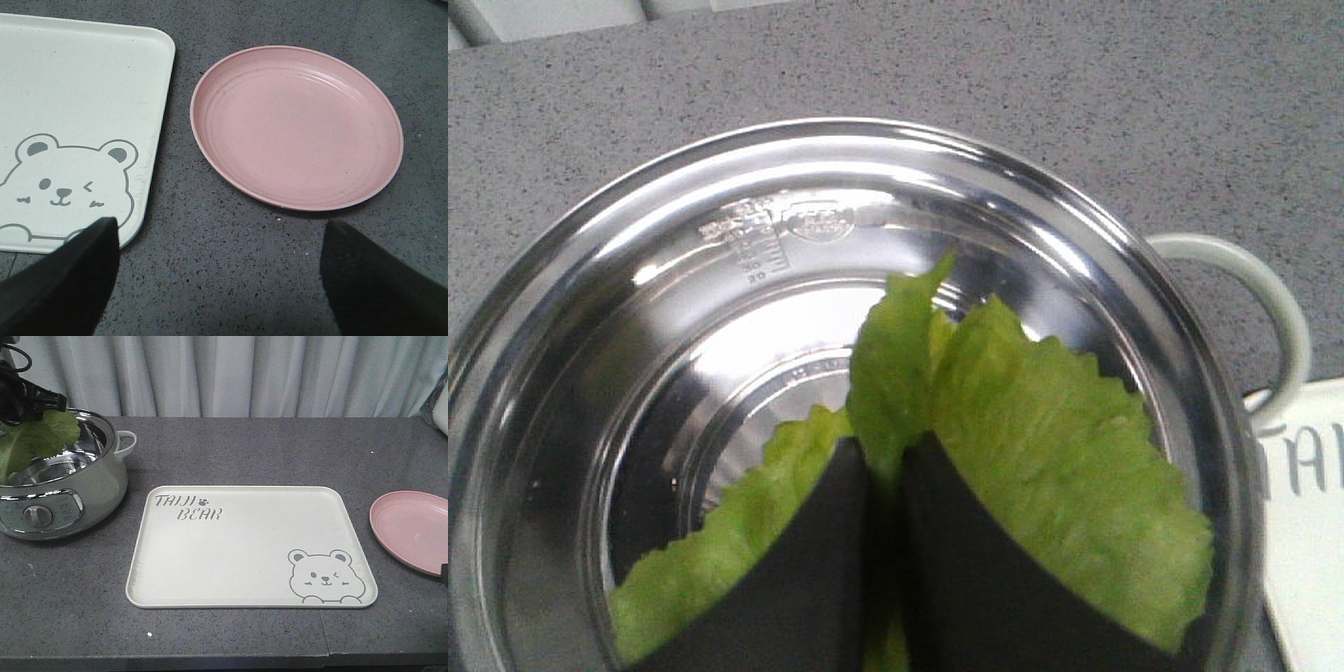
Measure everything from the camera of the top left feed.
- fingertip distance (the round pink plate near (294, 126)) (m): 0.245
